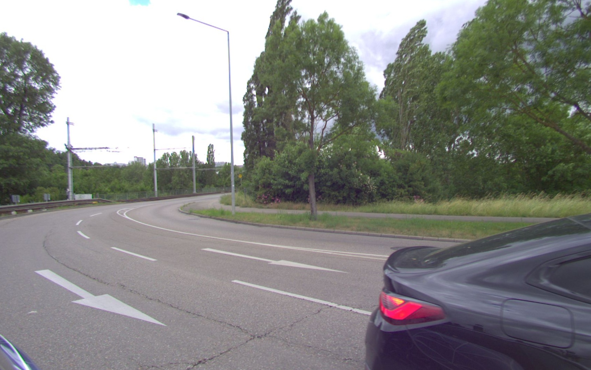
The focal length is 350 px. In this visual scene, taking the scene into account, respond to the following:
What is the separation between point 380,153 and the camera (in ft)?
93.8

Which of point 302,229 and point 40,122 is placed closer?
point 302,229

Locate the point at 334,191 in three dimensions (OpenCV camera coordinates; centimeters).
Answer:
(290, 47, 2525)

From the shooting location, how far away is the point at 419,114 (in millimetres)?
37020

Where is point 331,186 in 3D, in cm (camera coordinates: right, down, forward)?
(268, 10, 2554)

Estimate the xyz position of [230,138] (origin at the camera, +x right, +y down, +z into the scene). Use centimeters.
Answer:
(-398, -276, 2136)

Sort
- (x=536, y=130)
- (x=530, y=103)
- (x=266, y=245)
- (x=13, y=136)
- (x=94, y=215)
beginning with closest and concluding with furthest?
(x=266, y=245) < (x=530, y=103) < (x=94, y=215) < (x=536, y=130) < (x=13, y=136)

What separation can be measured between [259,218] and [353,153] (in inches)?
348

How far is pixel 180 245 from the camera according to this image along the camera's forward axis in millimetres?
10854

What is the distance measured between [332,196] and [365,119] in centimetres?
894

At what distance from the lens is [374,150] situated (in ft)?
94.2

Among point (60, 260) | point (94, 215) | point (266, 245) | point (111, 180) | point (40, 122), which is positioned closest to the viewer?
point (60, 260)

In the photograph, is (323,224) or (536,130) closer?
(323,224)

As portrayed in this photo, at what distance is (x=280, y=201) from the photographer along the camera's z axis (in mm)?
27890

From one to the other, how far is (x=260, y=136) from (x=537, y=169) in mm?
34199

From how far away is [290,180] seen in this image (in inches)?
1040

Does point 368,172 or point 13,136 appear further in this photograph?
point 13,136

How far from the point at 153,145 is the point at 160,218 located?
43.7 metres

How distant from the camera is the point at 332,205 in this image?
24.6 meters

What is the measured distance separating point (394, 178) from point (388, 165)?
119cm

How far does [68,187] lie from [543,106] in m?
59.9

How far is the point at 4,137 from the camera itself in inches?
2054

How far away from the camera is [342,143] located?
2645cm
